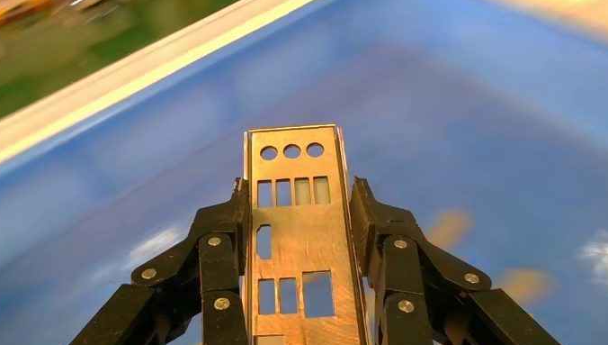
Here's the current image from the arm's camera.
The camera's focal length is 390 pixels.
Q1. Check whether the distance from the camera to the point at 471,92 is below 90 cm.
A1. Yes

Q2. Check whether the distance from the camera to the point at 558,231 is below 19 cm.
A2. No

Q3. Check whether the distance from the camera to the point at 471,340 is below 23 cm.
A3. Yes

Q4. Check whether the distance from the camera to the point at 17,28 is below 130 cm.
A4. No

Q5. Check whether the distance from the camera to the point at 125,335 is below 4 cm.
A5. No

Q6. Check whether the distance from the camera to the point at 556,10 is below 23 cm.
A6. No

